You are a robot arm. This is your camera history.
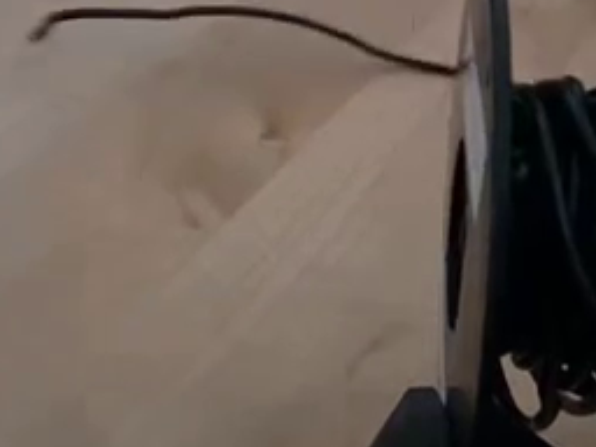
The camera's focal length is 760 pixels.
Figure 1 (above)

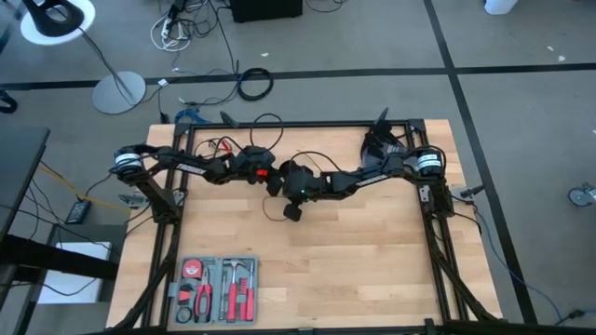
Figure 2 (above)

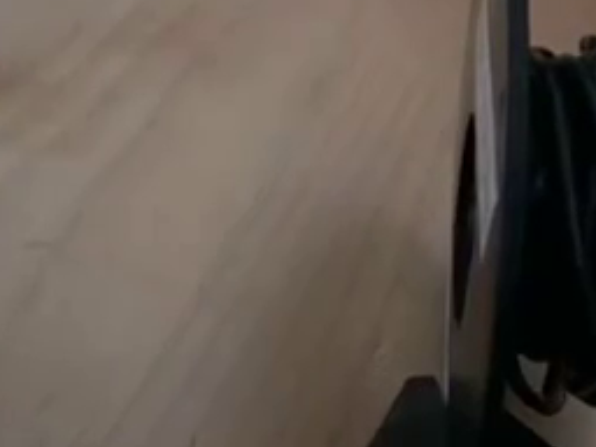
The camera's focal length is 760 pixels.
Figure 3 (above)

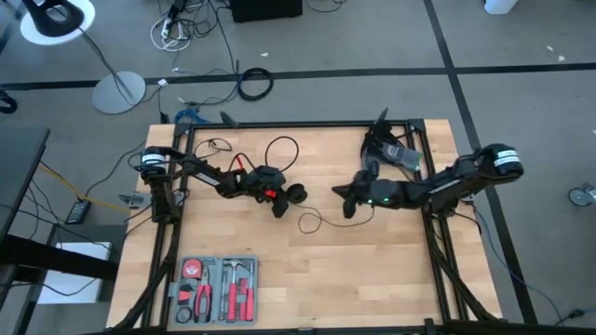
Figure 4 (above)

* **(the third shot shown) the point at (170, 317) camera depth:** 11 cm
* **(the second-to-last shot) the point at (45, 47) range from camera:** 13 cm
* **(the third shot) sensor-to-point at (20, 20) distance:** 13 cm
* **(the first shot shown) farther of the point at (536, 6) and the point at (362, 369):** The point at (536, 6)
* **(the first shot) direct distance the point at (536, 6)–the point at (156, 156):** 15 cm
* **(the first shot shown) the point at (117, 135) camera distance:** 19 cm
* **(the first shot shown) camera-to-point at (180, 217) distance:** 18 cm
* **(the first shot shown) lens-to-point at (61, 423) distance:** 15 cm
